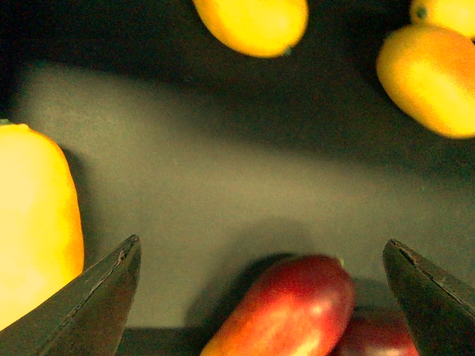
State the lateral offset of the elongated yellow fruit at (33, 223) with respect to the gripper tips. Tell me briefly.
It comes to 10.8 centimetres to the left.
